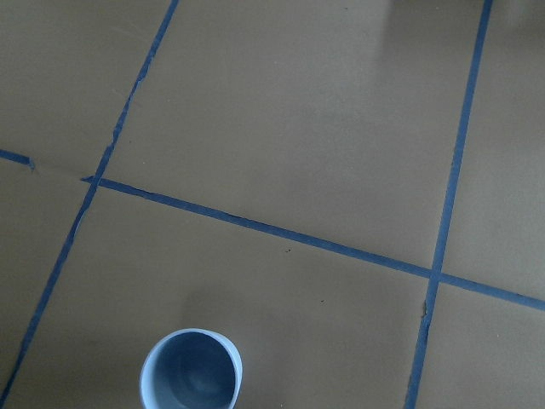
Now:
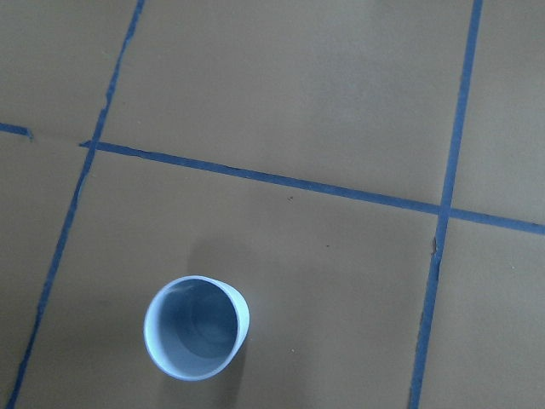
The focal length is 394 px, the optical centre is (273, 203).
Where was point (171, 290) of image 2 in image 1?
[169, 342]
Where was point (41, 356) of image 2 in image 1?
[20, 395]
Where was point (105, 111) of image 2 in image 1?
[110, 148]
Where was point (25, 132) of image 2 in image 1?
[27, 162]
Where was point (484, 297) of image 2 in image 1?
[469, 363]
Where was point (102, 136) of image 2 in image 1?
[105, 173]
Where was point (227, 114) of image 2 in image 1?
[232, 163]
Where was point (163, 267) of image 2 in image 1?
[155, 310]
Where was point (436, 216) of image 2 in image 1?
[427, 280]
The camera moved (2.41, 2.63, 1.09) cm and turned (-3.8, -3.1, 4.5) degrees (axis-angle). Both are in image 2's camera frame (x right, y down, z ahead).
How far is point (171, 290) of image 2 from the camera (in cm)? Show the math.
Same point in image 1: (169, 342)
Lens distortion: small
With the camera's turn undone = (169, 342) rotated by (3.8, 3.1, -4.5) degrees = (203, 318)
Parallax in x = 203 - 171 = 32 px
Pixels from centre = 203 - 273 = -70 px
Depth = (focal length * move right - pixels from centre * move ahead) / parallax = (394 * 2.41 - (-70) * 1.09) / 32 = (949.54 - (-76.3)) / 32 = 1025.84 / 32 = 32.1 cm
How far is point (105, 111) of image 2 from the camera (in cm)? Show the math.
Same point in image 1: (110, 148)
Lens distortion: small
With the camera's turn undone = (110, 148) rotated by (3.8, 3.1, -4.5) degrees = (128, 135)
Parallax in y = 135 - 111 = 24 px
Pixels from centre = 135 - 203 = -68 px
Depth = (focal length * move down - pixels from centre * move ahead) / parallax = (394 * 2.63 - (-68) * 1.09) / 24 = (1036.22 - (-74.12)) / 24 = 1110.34 / 24 = 46.3 cm
